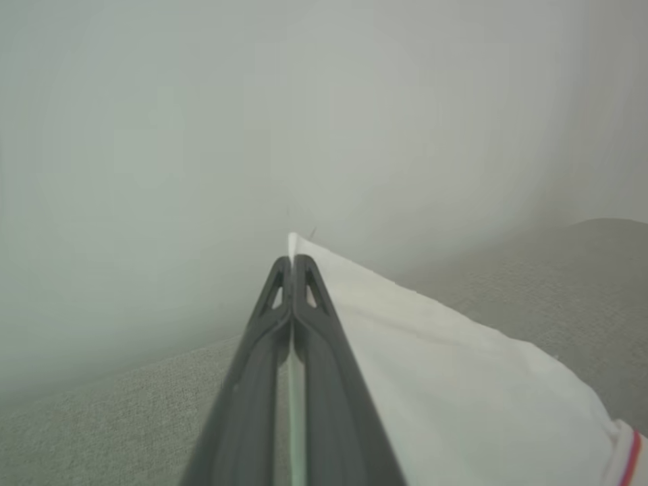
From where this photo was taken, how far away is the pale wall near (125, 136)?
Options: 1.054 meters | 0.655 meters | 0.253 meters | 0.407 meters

0.253 meters

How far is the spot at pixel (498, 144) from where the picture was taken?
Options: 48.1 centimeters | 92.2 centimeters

48.1 centimeters

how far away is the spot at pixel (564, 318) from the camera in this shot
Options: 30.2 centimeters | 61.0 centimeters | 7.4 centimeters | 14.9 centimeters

30.2 centimeters

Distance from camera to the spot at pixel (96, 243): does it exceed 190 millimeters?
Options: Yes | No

Yes

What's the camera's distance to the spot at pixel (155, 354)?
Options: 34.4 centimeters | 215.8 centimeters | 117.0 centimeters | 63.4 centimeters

34.4 centimeters

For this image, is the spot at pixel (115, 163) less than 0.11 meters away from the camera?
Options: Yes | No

No

